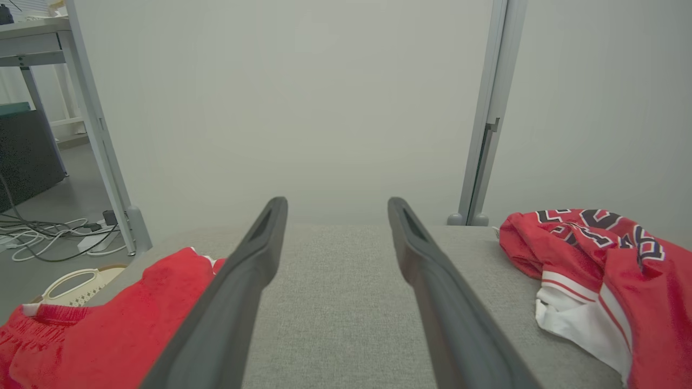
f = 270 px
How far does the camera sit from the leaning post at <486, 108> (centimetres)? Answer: About 62.5 cm.
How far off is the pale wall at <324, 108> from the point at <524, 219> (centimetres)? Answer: I get 47.6 cm.
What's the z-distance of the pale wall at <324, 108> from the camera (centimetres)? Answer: Roughly 64.0 cm from the viewpoint.
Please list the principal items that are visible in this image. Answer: Two gripper fingers, two pieces of red fabric, a grey surface, pale panels, part of a desk and some cables are visible.
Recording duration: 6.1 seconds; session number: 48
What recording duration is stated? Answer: 6.1 seconds
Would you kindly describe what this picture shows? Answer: The picture shows two open gripper fingers over a grey surface, with red fabric lying on either side and pale panels standing behind.
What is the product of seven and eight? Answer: Fifty-six
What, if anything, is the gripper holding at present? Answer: The gripper is not holding anything.
